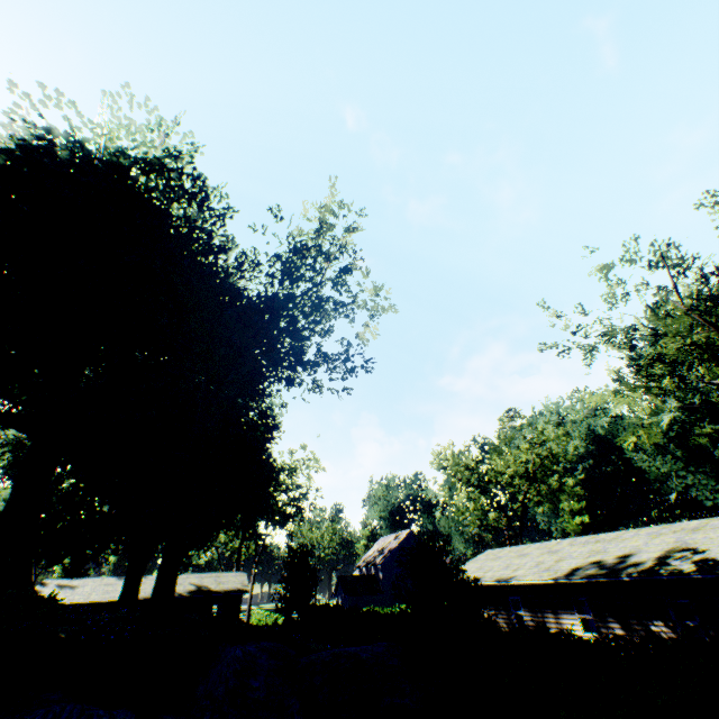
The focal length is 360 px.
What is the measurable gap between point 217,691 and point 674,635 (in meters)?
18.1

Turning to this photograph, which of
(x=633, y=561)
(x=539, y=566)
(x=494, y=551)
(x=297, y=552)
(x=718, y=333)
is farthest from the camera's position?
(x=297, y=552)

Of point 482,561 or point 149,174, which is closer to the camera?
point 149,174

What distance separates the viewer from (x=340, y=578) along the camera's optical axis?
50438 millimetres

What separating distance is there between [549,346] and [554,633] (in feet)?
78.2

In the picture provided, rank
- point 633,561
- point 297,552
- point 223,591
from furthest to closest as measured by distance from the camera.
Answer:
point 223,591, point 297,552, point 633,561

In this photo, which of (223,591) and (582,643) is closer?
(582,643)

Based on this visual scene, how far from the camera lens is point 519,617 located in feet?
98.3

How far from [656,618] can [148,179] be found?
33.8 meters

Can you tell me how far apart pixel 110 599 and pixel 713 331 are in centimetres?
5639

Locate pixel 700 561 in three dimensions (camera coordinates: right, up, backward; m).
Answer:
(13.79, -8.16, -14.54)

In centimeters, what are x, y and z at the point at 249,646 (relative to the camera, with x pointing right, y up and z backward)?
(-327, -856, -1072)

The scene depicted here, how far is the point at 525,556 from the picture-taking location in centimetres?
2564

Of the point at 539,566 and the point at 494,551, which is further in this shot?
the point at 494,551

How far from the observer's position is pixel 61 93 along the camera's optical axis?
15844mm

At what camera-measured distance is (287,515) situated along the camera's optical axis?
57.4 m

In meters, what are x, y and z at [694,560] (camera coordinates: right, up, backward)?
(13.82, -8.27, -14.82)

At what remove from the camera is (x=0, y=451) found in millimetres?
28422

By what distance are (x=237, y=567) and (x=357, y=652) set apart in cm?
5078

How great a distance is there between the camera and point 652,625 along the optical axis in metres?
15.9

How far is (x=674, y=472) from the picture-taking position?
193 ft

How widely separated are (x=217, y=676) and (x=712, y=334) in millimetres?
32107

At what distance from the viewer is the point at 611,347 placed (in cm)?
2667
